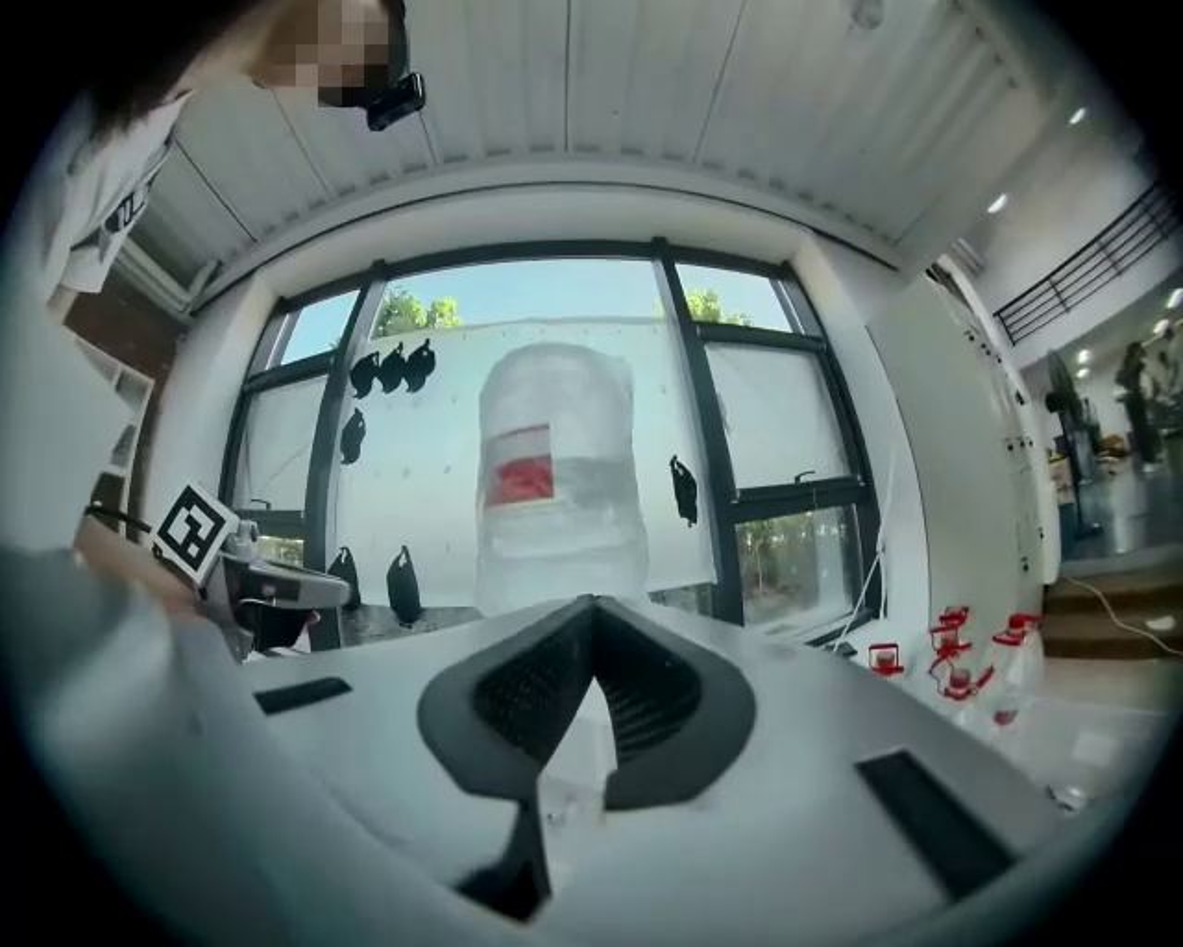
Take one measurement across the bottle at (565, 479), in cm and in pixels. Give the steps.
Real size ≈ 23.1 cm
Edges: (479, 479), (636, 479)
Size in the image = 636 - 479 = 157 px
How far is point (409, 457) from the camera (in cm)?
108.6
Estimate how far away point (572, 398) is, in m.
0.378
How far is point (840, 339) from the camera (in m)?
1.155
